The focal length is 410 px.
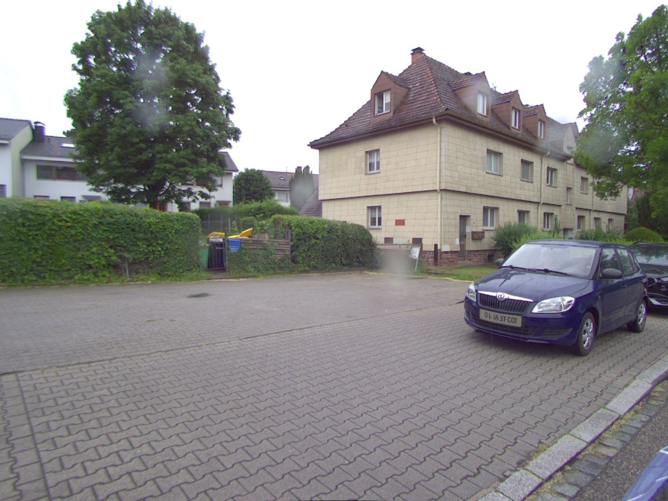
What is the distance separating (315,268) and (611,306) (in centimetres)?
1142

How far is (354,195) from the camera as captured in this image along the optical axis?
2114 cm

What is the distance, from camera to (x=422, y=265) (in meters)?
16.7

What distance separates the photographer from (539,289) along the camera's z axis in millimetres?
5268

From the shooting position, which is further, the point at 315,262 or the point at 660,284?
the point at 315,262

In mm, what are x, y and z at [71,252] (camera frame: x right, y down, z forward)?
(-6786, 56, 10816)

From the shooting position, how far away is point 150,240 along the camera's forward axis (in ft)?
39.7

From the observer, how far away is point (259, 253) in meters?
14.5

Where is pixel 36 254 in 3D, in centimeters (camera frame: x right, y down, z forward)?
(-735, 10, 1038)

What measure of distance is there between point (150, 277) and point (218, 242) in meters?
2.92

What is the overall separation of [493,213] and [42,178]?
126ft

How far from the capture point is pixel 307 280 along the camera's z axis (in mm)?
12962

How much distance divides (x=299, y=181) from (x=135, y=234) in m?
25.8

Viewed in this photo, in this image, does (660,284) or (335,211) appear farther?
(335,211)

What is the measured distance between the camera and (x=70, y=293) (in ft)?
30.0

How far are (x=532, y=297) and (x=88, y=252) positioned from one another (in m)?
10.7

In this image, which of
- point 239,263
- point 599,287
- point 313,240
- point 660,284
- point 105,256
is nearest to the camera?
point 599,287

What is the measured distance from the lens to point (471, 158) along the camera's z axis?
18353 mm

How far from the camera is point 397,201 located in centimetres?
1921

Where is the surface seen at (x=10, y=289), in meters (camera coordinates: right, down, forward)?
(-7.41, 0.87, 9.63)

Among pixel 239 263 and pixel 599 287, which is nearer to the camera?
pixel 599 287

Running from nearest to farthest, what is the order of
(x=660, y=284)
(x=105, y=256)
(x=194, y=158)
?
1. (x=660, y=284)
2. (x=105, y=256)
3. (x=194, y=158)

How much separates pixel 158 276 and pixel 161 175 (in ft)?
50.5
